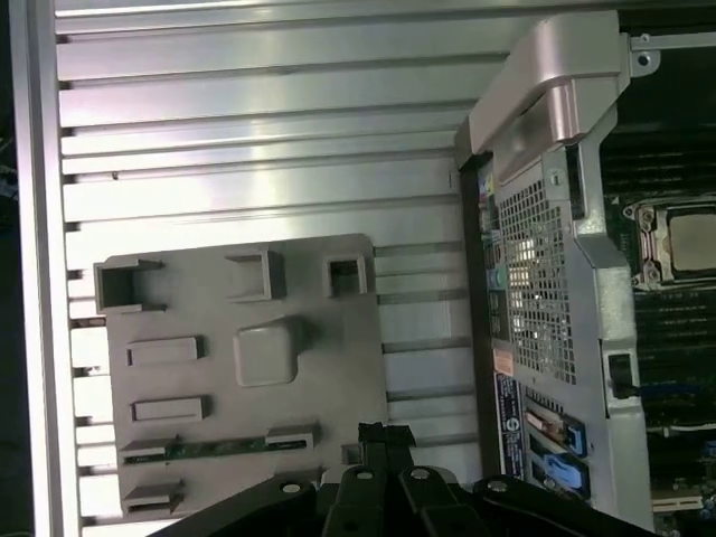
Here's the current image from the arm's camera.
[request] I want to know how far the spot at [488, 72] is from the spot at [339, 505].
a: 57.7 cm b: 37.1 cm
[reply] b
[request] distance camera the spot at [339, 505]
a: 9.9 cm b: 5.9 cm
[reply] a
[request] Say the depth of the spot at [471, 105].
a: 12.1 cm b: 21.2 cm c: 37.2 cm d: 6.9 cm
[reply] c
[request] How far into the scene is the spot at [59, 314], counting from the camera?
a: 35.8 cm b: 50.8 cm
[reply] a
